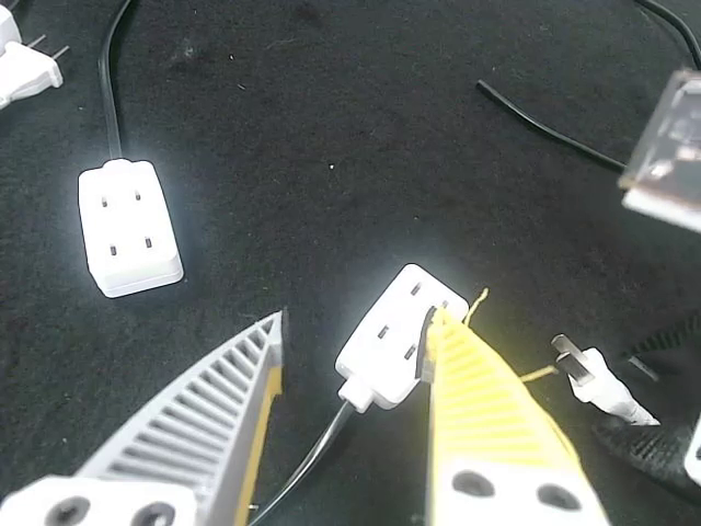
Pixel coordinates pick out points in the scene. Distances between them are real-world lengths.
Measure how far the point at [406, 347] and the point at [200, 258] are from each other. approx. 9.2 cm
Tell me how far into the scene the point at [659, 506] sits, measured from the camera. approx. 18.4 cm
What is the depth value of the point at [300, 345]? approx. 19.5 cm
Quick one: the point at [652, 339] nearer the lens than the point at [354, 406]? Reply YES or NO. NO
